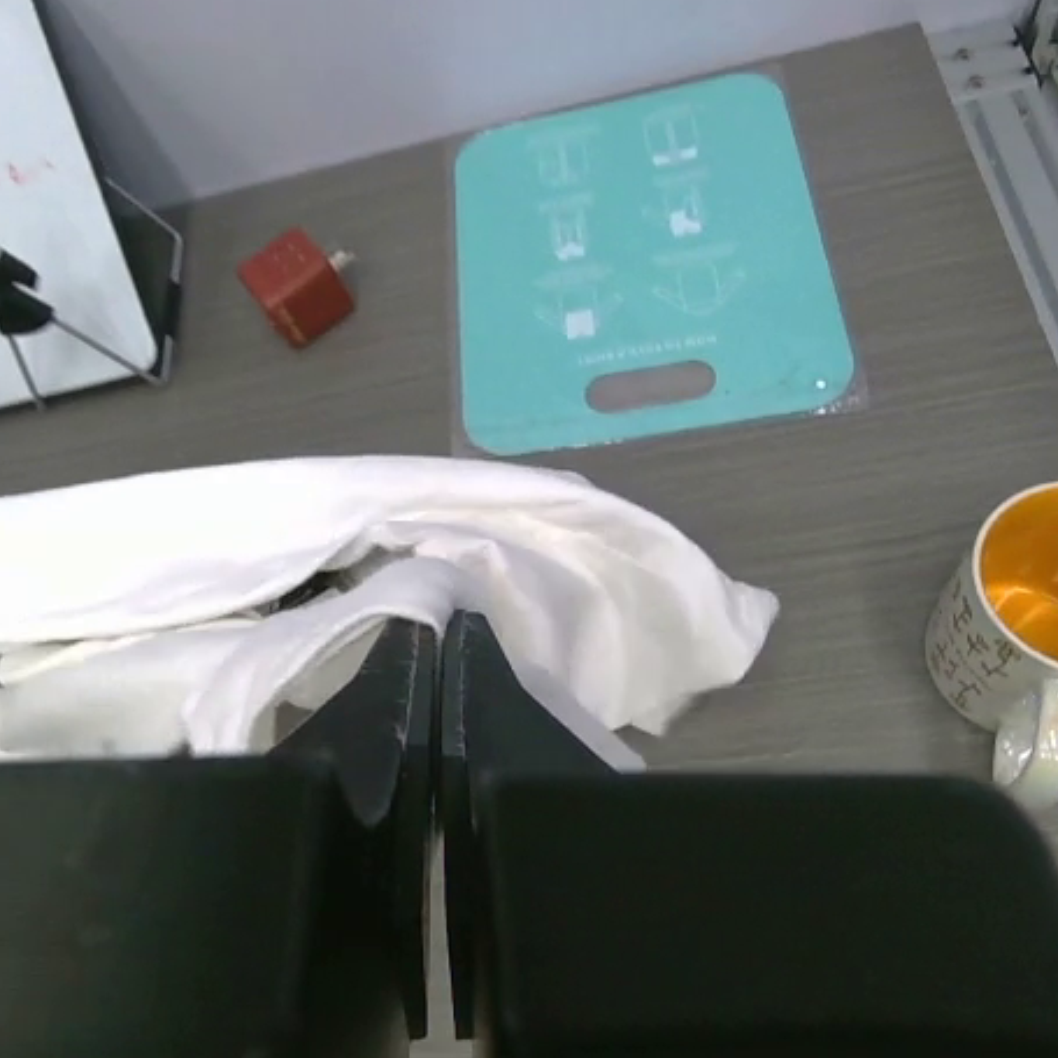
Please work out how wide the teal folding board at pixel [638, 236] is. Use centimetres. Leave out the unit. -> 25.1
